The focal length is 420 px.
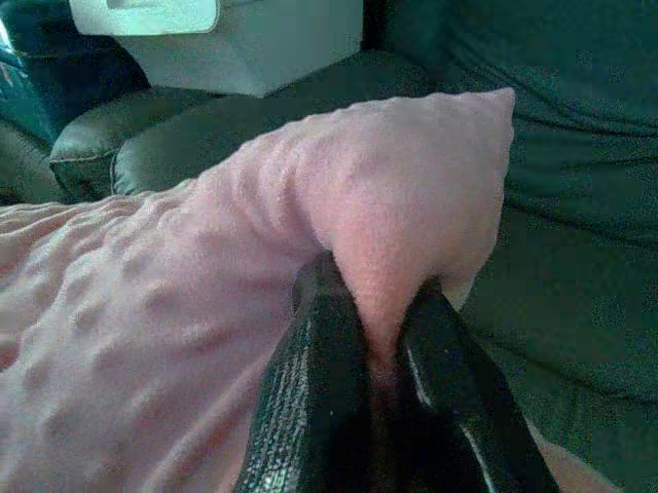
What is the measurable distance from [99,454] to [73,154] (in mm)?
679

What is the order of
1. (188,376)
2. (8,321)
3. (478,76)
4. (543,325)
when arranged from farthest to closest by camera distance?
(478,76) → (543,325) → (8,321) → (188,376)

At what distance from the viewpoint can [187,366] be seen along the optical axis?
0.099 metres

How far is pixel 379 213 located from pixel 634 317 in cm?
53.6

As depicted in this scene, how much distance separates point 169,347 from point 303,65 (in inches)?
27.81

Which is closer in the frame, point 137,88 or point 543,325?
point 543,325

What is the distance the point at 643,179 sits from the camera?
1.883 ft

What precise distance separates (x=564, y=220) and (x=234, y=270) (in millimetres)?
638

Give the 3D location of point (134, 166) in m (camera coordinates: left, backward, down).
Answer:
(0.256, -0.535, -0.096)

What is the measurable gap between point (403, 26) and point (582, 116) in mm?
387

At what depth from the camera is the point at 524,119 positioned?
2.068ft

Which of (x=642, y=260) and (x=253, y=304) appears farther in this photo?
(x=642, y=260)

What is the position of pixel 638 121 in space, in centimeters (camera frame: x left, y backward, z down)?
(-41.1, -56.3, -16.1)

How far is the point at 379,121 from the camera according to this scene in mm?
101

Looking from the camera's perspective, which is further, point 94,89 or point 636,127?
point 94,89

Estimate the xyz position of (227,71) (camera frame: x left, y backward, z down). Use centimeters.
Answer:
(16.0, -63.1, -25.8)

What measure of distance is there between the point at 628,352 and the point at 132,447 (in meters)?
0.518

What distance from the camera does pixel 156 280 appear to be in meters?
0.112

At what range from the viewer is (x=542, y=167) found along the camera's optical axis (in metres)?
0.627

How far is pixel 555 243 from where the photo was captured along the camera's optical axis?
23.08 inches

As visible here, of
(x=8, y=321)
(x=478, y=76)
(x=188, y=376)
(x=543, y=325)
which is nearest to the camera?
(x=188, y=376)

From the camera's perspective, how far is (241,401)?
94 mm

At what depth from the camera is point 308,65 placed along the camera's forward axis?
73.4 cm
